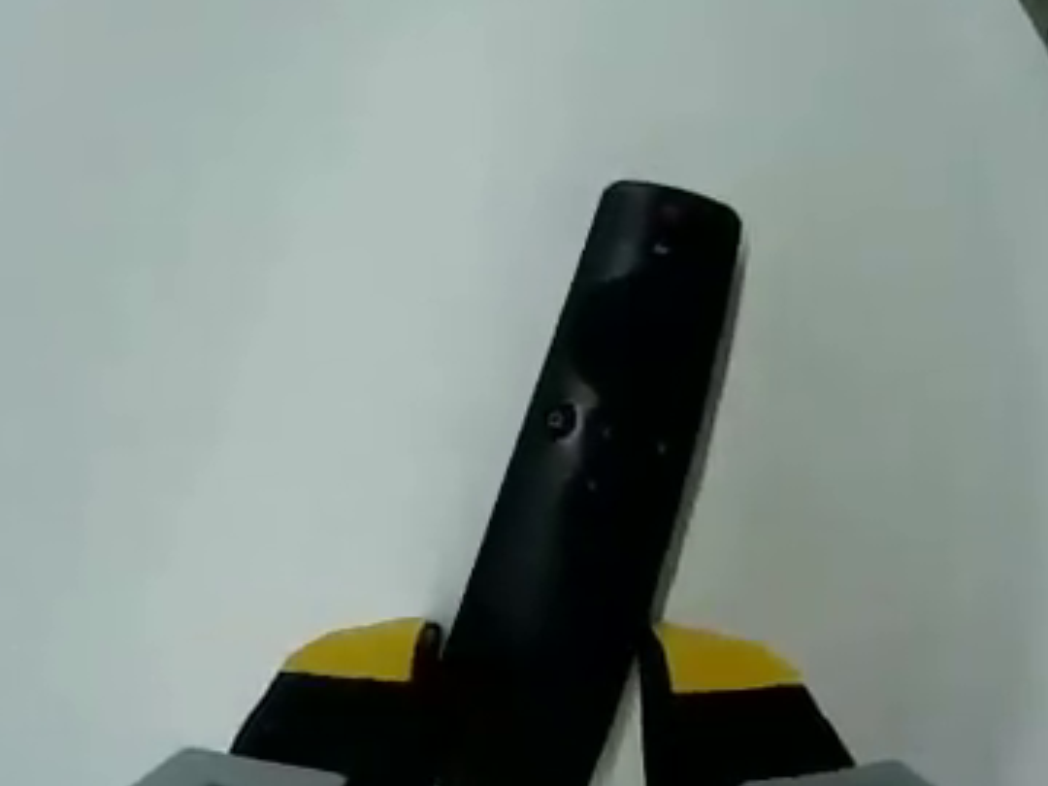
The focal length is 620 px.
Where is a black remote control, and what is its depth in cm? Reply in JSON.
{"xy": [548, 633], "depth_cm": 10.6}
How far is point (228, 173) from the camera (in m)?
0.181
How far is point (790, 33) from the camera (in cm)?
20.5
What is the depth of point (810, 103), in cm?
18.9
